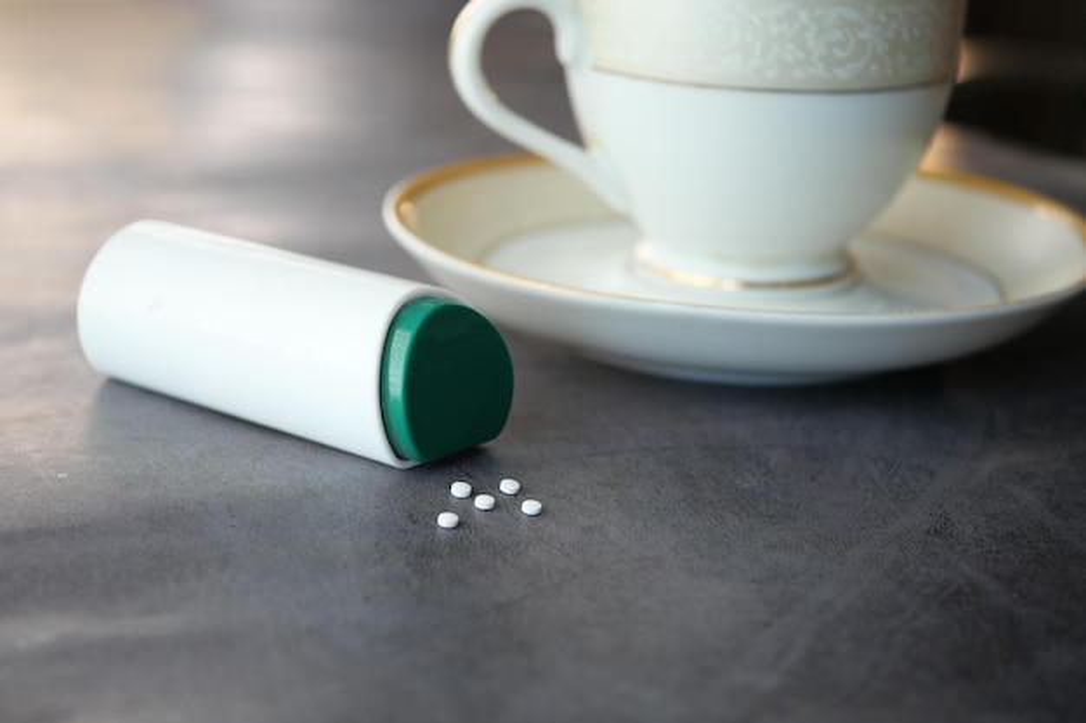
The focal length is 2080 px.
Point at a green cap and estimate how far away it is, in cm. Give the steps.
Pixel: (443, 380)
Endpoints: (438, 458), (448, 300)
Span in pixels = sqrt((448 - 438)^2 + (458 - 300)^2) = 158 px
True span: about 2.6 cm
Depth = focal length * true span / span in pixels = 2080 * 2.6 / 158 = 34.2 cm
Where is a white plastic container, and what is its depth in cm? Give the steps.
Pixel: (294, 342)
Endpoints: (82, 286), (509, 401)
Span in pixels = sqrt((509 - 82)^2 + (401 - 286)^2) = 442 px
True span: about 7.4 cm
Depth = focal length * true span / span in pixels = 2080 * 7.4 / 442 = 34.8 cm
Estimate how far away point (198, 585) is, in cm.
30.7
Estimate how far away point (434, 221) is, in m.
0.43
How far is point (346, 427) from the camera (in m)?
0.34
